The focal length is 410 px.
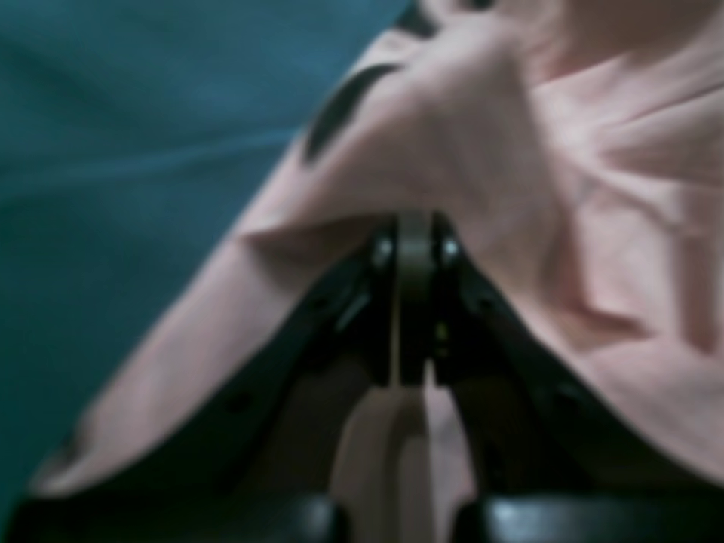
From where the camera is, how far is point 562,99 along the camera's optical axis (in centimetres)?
16.0

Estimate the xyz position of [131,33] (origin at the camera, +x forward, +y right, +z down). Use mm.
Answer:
(151, -78, -82)

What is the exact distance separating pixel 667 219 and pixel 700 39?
2.68 inches

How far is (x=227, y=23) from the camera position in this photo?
0.16 meters

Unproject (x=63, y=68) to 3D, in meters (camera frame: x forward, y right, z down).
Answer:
(0.144, -0.095, -0.066)

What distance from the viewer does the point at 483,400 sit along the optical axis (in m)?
0.08

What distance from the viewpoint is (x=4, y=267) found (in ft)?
0.42

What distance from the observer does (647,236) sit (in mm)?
139

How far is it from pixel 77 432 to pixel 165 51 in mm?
125

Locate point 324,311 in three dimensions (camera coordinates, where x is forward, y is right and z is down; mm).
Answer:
(85, -7, 8)

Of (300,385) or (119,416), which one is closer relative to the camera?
(300,385)

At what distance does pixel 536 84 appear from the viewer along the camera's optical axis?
163 mm

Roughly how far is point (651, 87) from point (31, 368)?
22.6cm

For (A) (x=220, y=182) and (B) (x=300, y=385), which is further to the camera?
(A) (x=220, y=182)

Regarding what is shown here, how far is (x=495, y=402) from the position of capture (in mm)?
72

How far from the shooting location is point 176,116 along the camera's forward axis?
148mm

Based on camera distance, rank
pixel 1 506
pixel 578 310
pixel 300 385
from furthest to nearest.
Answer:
pixel 578 310, pixel 1 506, pixel 300 385

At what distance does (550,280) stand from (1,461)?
0.572 feet

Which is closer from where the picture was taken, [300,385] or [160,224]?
[300,385]

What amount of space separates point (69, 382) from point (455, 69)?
0.441 feet

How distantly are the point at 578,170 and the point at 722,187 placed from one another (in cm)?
4.9

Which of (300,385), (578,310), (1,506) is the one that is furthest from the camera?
(578,310)

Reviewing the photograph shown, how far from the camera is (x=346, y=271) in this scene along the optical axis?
0.10m
